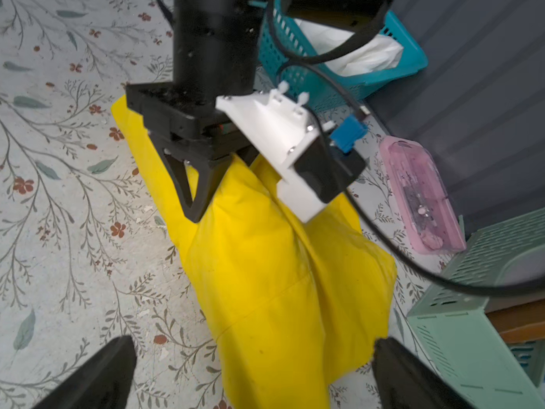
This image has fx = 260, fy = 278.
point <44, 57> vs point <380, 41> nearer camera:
Point <44, 57>
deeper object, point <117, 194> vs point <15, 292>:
Point <117, 194>
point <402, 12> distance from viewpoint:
0.445m
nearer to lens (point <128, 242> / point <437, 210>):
Point <128, 242>
